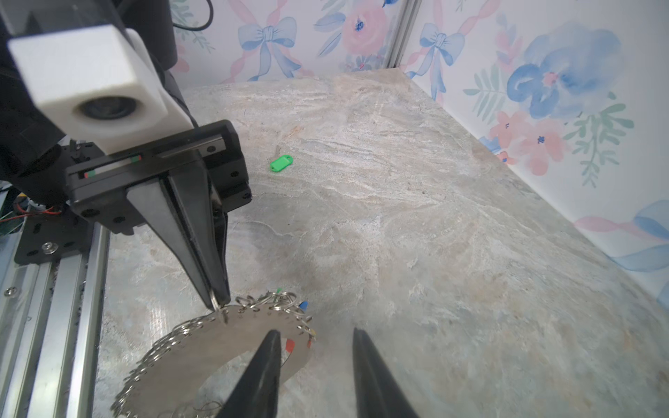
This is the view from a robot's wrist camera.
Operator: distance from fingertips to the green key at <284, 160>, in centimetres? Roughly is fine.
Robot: 36
